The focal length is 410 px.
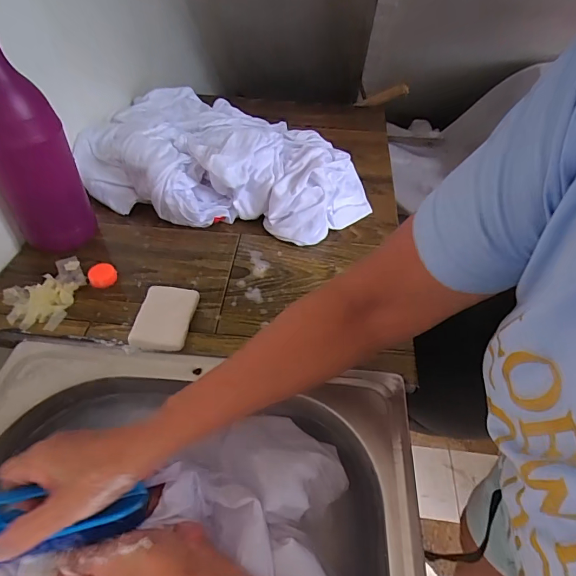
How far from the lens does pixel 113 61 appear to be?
1.379m

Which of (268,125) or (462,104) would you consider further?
(462,104)

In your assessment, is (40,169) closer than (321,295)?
No

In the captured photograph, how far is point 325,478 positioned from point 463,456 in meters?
0.987

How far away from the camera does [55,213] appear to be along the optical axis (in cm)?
48.3

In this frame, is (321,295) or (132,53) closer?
(321,295)

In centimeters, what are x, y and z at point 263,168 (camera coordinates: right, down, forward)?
(-3.3, -16.3, 56.2)

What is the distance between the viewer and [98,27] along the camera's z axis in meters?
1.260

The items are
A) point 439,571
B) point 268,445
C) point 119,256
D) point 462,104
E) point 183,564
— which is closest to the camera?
point 183,564

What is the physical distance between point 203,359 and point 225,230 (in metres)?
0.216

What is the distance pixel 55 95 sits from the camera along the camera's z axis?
1569mm

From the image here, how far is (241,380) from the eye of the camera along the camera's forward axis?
33.7 cm

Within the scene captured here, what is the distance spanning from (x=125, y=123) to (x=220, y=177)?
263 millimetres

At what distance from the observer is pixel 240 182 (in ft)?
1.795

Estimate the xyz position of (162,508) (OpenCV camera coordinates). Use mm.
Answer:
(-106, 187, 351)

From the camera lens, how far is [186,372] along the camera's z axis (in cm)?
42.2

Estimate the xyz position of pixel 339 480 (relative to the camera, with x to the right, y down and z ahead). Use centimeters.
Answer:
(4.8, 18.1, 39.0)

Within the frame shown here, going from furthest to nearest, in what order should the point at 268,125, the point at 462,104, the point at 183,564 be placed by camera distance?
1. the point at 462,104
2. the point at 268,125
3. the point at 183,564

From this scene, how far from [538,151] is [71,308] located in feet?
1.522

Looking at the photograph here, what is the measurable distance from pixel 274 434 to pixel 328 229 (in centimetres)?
29.4

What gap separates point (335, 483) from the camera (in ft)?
1.269

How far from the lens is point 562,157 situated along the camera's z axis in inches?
7.40

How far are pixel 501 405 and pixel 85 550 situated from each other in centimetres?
32.1
